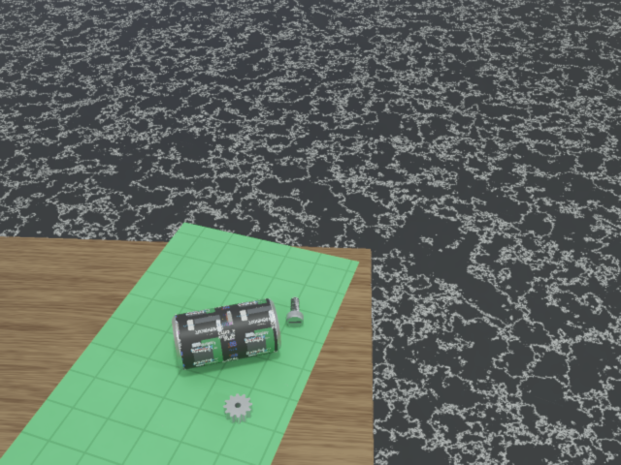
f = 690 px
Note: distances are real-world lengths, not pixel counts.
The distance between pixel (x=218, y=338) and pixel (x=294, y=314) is 114 mm.
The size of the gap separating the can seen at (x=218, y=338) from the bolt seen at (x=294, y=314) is 16 mm.
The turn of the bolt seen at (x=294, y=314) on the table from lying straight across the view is 89 deg.
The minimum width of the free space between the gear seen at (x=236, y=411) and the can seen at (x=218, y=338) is 45 mm.
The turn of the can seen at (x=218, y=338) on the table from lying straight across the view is 14 deg.
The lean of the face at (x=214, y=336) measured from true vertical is 46 deg.
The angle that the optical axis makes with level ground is 40 deg.
